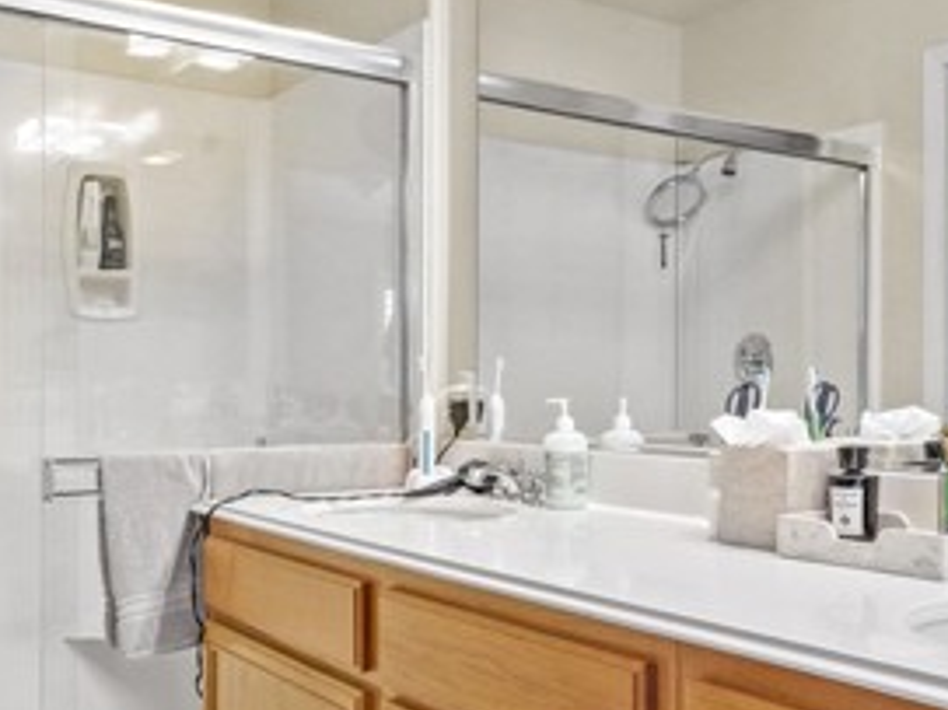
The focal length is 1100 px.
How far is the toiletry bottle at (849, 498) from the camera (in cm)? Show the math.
Edges: (852, 441), (852, 540)
Real size ≈ 11.7 cm
Size in the image = 540 - 441 = 99 px
Depth = focal length × real size / size in the image = 1100 × 11.7 / 99 = 130.0 cm
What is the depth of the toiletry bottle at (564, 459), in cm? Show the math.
Edges: (565, 398), (565, 508)
Real size ≈ 19.1 cm
Size in the image = 508 - 398 = 110 px
Depth = focal length × real size / size in the image = 1100 × 19.1 / 110 = 191.0 cm
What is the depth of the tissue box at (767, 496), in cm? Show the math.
Edges: (710, 496), (825, 496)
Real size ≈ 15.0 cm
Size in the image = 825 - 710 = 115 px
Depth = focal length × real size / size in the image = 1100 × 15.0 / 115 = 143.5 cm
